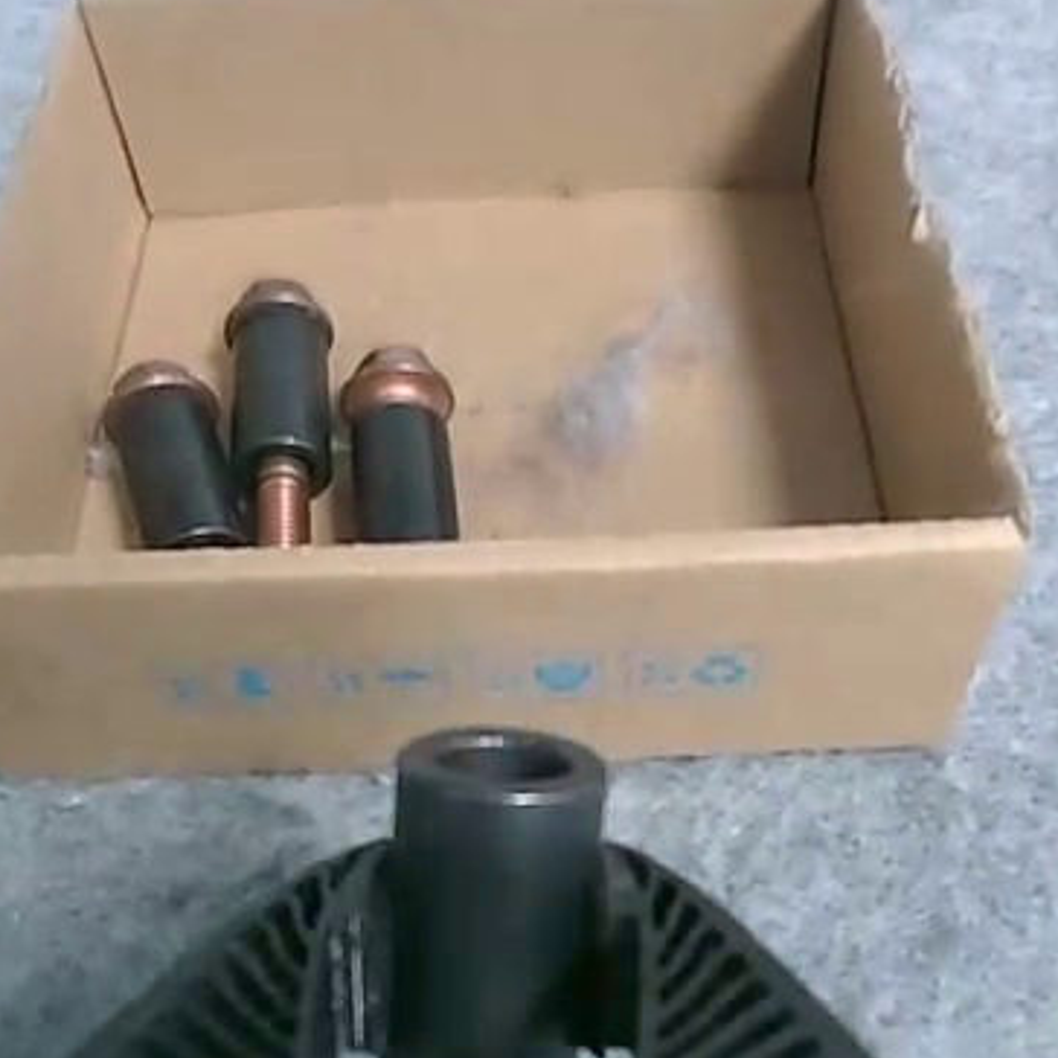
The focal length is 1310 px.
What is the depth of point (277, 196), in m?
0.288
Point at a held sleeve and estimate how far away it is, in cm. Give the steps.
Position in the image: (495, 949)
Edge pixels: (366, 944), (604, 950)
Size in pixels = sqrt((604 - 366)**2 + (950 - 944)**2) = 238 px
True size ~ 2.2 cm
Distance = focal length * true size / size in pixels = 1310 * 2.2 / 238 = 12.1 cm
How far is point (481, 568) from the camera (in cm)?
16.8
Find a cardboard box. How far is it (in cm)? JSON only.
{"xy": [469, 658], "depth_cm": 18.3}
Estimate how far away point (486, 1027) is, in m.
0.118
